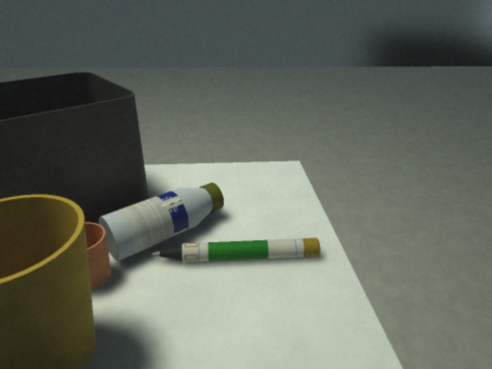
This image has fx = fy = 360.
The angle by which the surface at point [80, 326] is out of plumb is 7 deg.
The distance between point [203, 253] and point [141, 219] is 6.1 cm.
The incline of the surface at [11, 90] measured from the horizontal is 90 deg.
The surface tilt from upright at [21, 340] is 7 deg.
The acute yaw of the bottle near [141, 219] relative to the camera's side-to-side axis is 40 deg.
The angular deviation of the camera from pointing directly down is 60 deg.
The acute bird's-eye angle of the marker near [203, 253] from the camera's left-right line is 5 deg.
